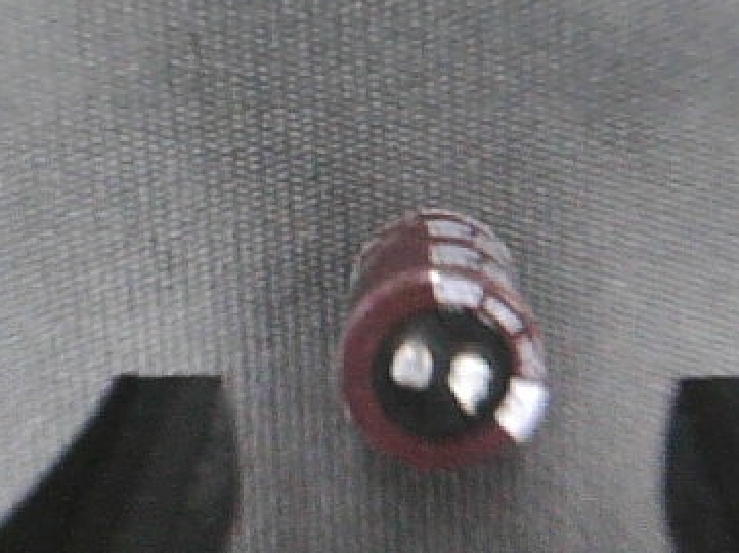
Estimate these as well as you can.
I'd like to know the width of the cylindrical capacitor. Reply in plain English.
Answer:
A gripper closing on the cylindrical capacitor needs an opening of about 2.5 centimeters.
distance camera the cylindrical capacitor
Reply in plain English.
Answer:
The range from the camera to the cylindrical capacitor is 12.2 centimeters.
